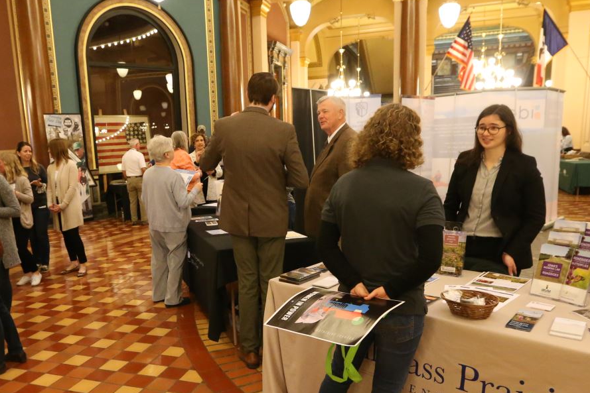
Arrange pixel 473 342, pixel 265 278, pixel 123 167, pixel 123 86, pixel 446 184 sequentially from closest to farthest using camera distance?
pixel 473 342
pixel 265 278
pixel 446 184
pixel 123 167
pixel 123 86

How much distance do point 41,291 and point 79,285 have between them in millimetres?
372

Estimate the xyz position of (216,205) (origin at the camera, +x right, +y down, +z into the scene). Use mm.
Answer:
(-824, 98, 4991)

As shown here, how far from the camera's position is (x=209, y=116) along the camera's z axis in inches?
393

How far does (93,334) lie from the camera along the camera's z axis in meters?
3.62

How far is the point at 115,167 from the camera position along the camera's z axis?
9073 millimetres

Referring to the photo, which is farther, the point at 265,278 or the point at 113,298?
the point at 113,298

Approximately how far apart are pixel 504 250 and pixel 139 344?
2.47 metres

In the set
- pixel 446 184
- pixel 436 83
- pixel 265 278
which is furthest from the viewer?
pixel 436 83

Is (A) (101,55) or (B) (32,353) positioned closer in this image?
(B) (32,353)

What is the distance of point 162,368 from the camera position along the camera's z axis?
3077 mm

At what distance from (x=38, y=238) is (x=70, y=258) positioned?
489 mm

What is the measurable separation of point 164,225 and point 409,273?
8.62 ft

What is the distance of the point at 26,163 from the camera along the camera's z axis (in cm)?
558

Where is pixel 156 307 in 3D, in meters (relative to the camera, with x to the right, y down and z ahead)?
(-1.25, 1.00, 4.23)

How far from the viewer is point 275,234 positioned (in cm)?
294

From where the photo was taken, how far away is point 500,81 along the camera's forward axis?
16712 millimetres

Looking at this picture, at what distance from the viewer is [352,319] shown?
1.64 metres

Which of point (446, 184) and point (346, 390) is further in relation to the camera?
point (446, 184)

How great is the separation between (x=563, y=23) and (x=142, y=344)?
1491 cm

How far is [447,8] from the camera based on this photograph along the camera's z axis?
8.54 metres

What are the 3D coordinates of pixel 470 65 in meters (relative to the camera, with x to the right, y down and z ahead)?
(2.45, -1.83, 7.56)

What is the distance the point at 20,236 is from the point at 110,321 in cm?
180
